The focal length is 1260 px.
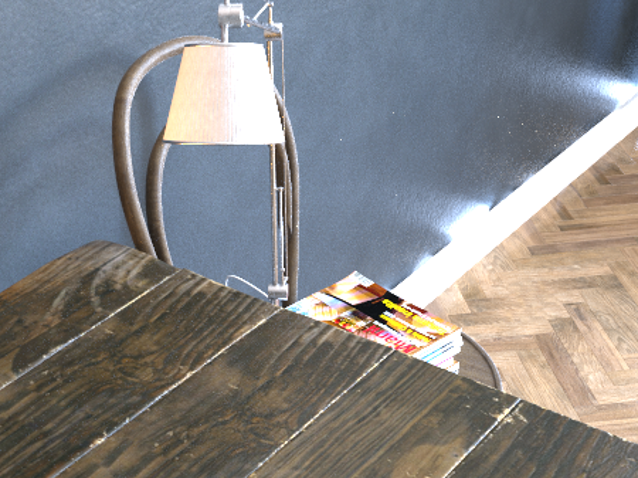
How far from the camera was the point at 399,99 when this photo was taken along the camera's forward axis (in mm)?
2585

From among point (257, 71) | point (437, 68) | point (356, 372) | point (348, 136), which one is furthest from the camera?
point (437, 68)

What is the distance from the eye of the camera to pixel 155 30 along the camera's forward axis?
1.90 meters

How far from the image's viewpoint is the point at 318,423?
1.35 meters

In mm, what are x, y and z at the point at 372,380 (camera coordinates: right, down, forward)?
(59, 159, 1421)

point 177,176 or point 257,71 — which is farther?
point 177,176

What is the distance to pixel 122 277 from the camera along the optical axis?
1615 mm

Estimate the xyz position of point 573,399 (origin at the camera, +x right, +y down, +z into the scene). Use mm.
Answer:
(506, 322, 2585)

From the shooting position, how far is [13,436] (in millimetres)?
1331

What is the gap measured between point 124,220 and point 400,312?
45 centimetres

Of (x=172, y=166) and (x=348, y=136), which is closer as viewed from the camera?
(x=172, y=166)

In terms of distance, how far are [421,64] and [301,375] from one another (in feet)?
4.31

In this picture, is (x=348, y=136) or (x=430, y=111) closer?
(x=348, y=136)

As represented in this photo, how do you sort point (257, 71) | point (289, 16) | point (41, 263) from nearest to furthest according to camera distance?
point (257, 71), point (41, 263), point (289, 16)

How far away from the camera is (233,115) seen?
3.78 feet

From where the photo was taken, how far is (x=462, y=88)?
281 cm

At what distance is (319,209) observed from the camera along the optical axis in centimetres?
245

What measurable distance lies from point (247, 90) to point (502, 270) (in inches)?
76.0

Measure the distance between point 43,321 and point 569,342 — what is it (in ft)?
4.97

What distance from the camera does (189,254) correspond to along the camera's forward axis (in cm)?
213

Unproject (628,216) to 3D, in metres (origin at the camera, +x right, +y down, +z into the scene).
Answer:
(0.76, -0.05, 3.24)

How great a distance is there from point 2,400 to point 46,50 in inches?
21.8

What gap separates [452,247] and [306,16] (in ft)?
2.95
